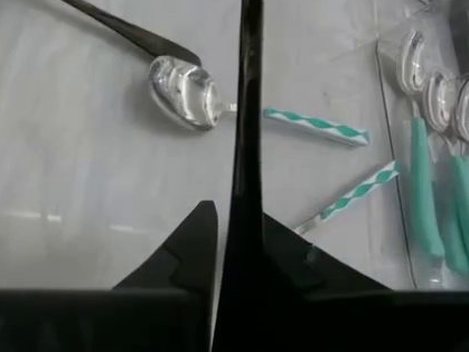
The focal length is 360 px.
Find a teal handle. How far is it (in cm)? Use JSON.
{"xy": [423, 213], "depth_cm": 25.9}
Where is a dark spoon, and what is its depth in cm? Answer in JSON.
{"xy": [155, 44], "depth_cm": 18.4}
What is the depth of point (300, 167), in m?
0.227
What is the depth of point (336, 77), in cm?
27.3
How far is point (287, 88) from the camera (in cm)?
24.0
